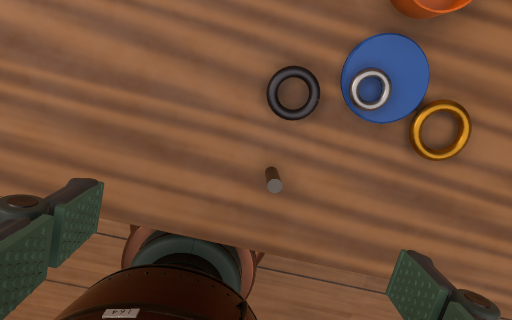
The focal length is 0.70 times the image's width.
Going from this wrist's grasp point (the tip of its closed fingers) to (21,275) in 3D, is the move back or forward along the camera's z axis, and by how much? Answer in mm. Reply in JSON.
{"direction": "back", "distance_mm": 59}

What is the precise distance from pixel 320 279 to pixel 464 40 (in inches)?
49.11

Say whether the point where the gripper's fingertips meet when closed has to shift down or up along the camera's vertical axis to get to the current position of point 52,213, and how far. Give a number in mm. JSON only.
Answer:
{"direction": "up", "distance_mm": 18}

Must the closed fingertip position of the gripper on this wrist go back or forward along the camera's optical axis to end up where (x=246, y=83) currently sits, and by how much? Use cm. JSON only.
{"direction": "forward", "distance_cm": 33.8}

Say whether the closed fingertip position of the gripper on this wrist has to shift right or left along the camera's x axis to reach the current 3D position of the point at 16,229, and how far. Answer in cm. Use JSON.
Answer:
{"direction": "left", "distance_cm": 6.8}

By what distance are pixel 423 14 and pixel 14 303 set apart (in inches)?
19.94

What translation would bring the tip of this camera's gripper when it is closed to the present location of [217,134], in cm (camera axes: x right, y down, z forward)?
(-5.4, -7.4, 35.3)

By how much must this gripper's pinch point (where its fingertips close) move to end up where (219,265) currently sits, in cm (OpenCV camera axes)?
(-8.9, 22.7, 73.5)

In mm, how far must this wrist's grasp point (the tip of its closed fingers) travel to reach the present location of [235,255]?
830

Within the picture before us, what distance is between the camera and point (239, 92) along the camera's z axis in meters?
0.507

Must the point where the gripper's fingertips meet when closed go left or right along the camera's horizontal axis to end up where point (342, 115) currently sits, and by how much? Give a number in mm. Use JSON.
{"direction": "right", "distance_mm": 127}

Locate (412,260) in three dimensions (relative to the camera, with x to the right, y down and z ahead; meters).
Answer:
(0.069, 0.044, 0.158)

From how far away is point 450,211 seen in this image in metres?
0.558

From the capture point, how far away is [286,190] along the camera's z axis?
1.779 ft

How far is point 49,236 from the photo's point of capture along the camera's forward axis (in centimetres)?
11.9

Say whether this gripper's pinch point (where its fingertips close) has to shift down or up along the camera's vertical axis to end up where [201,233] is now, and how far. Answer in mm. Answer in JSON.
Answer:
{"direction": "down", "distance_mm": 76}

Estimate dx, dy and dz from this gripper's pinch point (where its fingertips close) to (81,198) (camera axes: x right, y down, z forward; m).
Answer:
(-0.065, -0.022, -0.029)

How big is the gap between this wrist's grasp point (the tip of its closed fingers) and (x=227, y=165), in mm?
368

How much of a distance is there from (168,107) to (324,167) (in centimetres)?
24.3

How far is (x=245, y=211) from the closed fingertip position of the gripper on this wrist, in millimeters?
385
